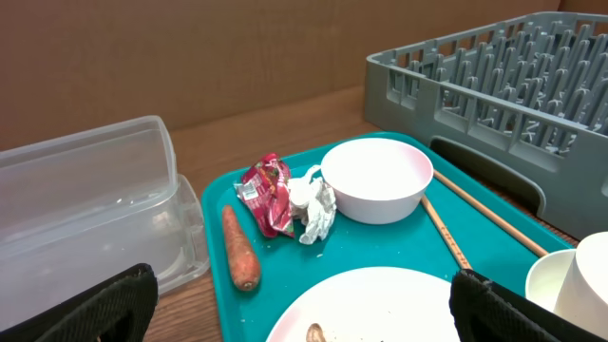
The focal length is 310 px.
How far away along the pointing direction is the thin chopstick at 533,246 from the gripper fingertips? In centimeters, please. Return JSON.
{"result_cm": 15.4}
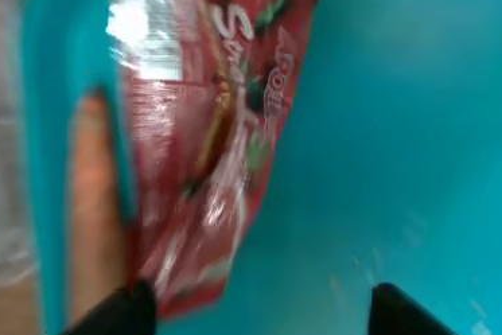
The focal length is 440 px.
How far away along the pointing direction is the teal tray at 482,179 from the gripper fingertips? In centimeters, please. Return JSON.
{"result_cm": 6.3}
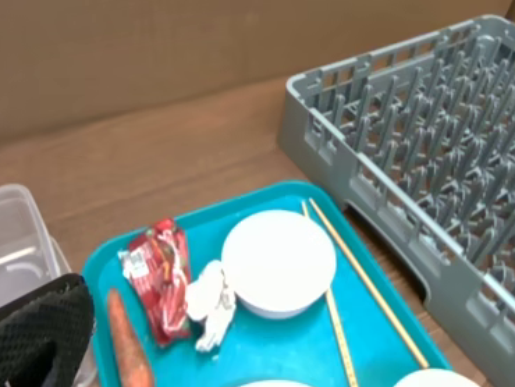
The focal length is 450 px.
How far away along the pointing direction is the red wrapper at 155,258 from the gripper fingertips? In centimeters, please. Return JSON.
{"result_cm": 32.0}
